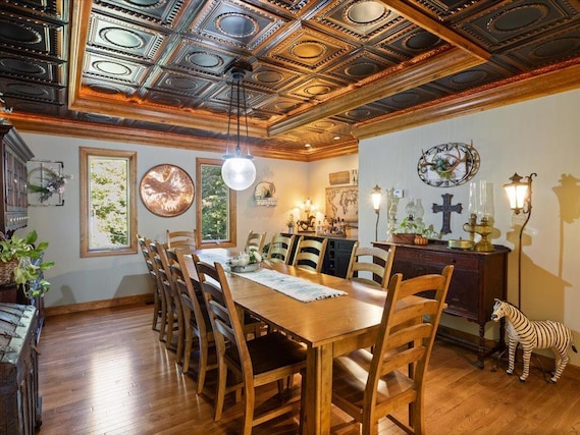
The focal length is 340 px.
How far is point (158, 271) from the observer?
3248 millimetres

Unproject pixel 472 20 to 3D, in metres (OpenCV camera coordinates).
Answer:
(1.17, -1.26, 2.17)

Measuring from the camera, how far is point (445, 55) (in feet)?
8.89

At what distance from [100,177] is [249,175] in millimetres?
2696

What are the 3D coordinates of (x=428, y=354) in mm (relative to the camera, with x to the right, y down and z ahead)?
(733, 722, 1791)

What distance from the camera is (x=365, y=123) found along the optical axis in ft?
15.0

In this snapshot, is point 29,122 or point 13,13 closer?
point 13,13

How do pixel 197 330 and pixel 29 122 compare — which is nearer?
pixel 197 330

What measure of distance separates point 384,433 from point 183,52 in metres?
3.09

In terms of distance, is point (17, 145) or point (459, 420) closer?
point (459, 420)

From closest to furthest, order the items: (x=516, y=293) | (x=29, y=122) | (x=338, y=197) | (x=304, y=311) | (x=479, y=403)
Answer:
(x=304, y=311)
(x=479, y=403)
(x=516, y=293)
(x=29, y=122)
(x=338, y=197)

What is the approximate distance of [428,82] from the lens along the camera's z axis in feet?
9.88

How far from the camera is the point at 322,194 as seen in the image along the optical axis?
21.3 ft

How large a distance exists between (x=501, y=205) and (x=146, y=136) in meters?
4.61

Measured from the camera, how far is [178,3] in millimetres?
2097

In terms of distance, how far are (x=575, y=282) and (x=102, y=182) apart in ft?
18.3

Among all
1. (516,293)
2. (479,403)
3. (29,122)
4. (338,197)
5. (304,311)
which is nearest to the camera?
(304,311)

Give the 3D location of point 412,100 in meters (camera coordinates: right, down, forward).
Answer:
(1.35, -1.29, 3.73)

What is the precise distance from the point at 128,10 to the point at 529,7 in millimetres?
2465

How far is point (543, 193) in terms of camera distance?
2.98 m

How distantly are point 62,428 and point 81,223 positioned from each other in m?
3.09

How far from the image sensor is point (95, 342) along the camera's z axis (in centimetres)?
349

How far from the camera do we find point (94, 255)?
470 centimetres
